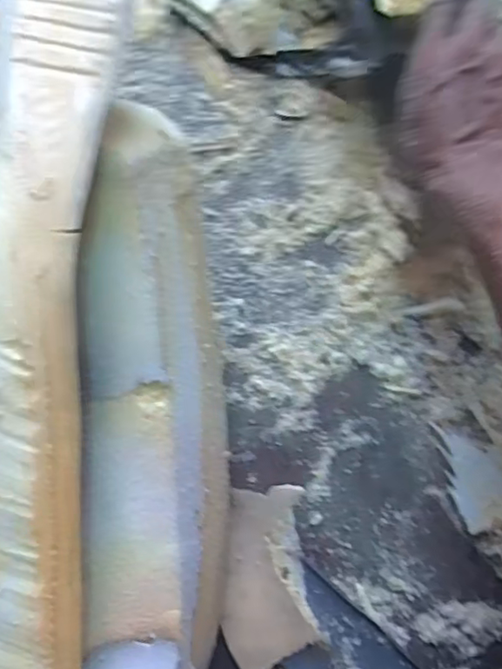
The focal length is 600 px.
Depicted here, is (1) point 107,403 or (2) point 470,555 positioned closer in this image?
(1) point 107,403

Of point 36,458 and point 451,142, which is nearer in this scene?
point 36,458

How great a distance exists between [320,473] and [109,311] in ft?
0.777

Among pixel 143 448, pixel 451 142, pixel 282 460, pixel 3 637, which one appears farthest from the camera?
pixel 282 460

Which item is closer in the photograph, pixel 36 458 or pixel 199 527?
pixel 36 458

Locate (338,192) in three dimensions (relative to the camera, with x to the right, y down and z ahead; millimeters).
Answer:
(70, -113, 556)

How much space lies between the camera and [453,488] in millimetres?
495

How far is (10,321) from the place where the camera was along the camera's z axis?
0.302m

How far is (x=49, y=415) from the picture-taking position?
0.301 m

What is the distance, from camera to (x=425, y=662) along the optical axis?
45.9cm

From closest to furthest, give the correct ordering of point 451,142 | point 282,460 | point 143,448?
point 143,448 < point 451,142 < point 282,460

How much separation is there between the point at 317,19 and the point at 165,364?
0.379m

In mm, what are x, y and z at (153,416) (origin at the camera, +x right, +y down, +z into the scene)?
(-60, 53, 357)

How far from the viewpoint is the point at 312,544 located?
0.478 m

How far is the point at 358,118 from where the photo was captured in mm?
566

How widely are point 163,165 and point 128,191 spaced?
1.63 inches

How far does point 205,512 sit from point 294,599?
0.130m

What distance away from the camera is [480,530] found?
0.479 metres

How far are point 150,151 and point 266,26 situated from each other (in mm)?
257

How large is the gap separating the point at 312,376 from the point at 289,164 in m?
0.186

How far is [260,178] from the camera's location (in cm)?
55.8

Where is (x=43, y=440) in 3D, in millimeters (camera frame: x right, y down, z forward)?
(-109, 57, 299)

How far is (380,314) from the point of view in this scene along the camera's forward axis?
530 mm
